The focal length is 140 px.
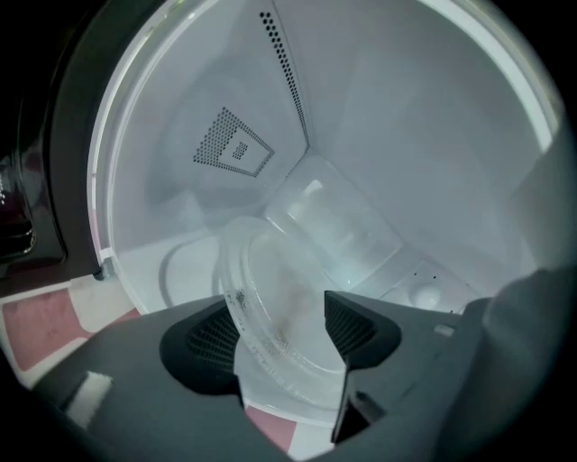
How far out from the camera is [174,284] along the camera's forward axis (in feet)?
0.28

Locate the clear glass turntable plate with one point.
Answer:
(289, 271)

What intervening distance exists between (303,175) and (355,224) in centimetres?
15.5

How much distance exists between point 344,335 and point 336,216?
0.807 feet

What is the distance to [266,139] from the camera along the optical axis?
0.494ft

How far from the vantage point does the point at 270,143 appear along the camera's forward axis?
0.531 ft

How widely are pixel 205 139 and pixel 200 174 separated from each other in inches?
1.41

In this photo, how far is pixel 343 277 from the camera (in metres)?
0.28

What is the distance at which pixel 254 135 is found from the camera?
13.1 centimetres

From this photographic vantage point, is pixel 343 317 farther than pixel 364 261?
No

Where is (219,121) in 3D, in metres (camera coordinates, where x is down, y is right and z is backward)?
(-0.085, -0.052, -0.085)

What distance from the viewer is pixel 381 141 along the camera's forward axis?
4.09 inches

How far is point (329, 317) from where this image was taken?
0.08 metres

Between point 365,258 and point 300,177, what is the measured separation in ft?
0.74

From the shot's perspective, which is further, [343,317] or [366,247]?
[366,247]

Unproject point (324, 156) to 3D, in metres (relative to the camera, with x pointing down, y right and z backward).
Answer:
(-0.147, 0.079, -0.255)

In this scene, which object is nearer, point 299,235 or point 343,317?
point 343,317

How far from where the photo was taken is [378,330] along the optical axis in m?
0.04
